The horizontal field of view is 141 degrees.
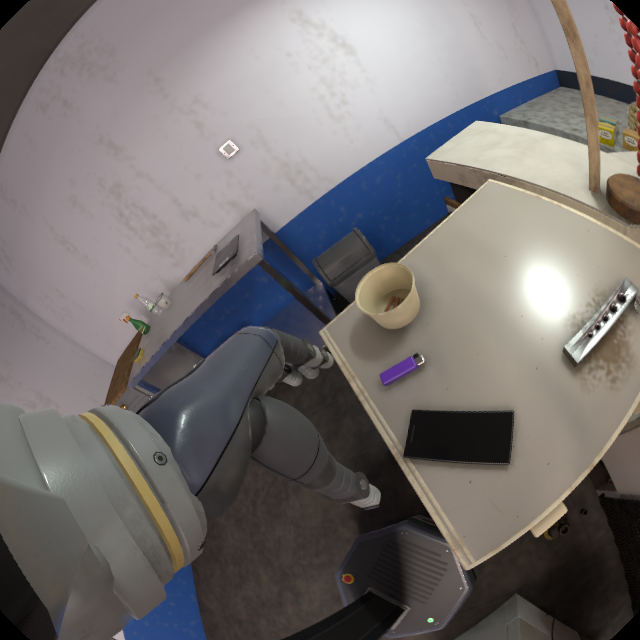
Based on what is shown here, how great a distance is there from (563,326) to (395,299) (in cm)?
31.3

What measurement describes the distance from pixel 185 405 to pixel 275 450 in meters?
0.039

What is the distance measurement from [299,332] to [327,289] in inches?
15.50

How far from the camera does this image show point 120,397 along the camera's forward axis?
1347 mm

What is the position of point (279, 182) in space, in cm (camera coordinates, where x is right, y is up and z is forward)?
(-23.0, 78.1, 132.7)

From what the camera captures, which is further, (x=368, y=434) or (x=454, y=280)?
(x=368, y=434)

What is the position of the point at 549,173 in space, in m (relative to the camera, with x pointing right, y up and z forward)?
(0.611, 0.390, 0.420)

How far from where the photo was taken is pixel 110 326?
5.319ft

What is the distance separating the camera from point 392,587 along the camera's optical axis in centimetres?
53.7

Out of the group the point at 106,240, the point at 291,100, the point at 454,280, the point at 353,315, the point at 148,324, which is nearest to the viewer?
the point at 454,280

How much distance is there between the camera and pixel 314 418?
146.4cm

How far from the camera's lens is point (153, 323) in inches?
59.45

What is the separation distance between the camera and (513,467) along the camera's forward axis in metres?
0.226

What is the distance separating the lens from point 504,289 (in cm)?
35.7

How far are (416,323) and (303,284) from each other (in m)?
1.456

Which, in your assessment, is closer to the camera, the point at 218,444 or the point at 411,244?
the point at 218,444

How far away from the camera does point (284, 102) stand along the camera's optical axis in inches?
40.18

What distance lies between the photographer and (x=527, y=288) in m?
0.329

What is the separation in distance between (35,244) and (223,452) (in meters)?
2.268

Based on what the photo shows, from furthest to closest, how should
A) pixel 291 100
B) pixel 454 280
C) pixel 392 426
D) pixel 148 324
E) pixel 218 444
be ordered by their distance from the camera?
pixel 148 324 → pixel 291 100 → pixel 454 280 → pixel 392 426 → pixel 218 444

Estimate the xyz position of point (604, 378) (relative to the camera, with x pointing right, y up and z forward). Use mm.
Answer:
(379, -78, 190)

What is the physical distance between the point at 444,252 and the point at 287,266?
4.402 ft

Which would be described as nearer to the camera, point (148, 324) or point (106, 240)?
point (106, 240)
